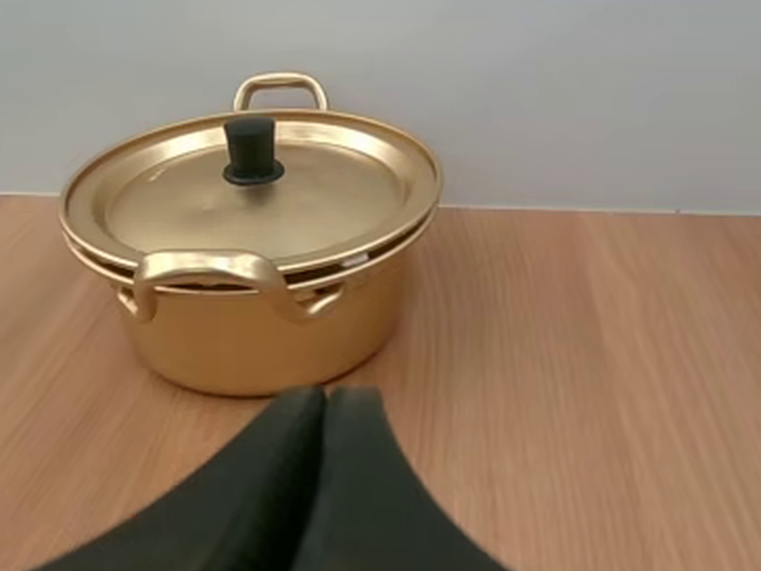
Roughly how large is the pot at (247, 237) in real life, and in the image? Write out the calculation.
Real span ≈ 15.6 cm
Opposite edges: (121, 314), (432, 156)
Apparent span = √((432 - 121)² + (314 - 156)²) = 349 px
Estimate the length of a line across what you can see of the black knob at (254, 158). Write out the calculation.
Real span ≈ 3.0 cm
Opposite edges: (254, 118), (254, 185)
Apparent span = 185 - 118 = 67 px
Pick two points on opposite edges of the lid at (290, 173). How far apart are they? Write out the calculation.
Real span ≈ 16.4 cm
Opposite edges: (85, 168), (440, 177)
Apparent span = √((440 - 85)² + (177 - 168)²) = 355 px
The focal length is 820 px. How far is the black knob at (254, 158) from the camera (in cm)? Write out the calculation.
Depth = focal length × real span / apparent span = 820 × 3.0 / 67 = 36.7 cm
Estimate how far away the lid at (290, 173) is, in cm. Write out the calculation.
Depth = focal length × real span / apparent span = 820 × 16.4 / 355 = 37.9 cm
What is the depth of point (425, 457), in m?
0.321
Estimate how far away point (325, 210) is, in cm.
34.5
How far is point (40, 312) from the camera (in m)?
0.413
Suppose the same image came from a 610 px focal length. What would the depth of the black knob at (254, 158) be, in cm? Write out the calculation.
Depth = focal length × real span / apparent span = 610 × 3.0 / 67 = 27.3 cm
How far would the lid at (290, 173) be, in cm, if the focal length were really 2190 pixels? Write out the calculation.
Depth = focal length × real span / apparent span = 2190 × 16.4 / 355 = 101.2 cm
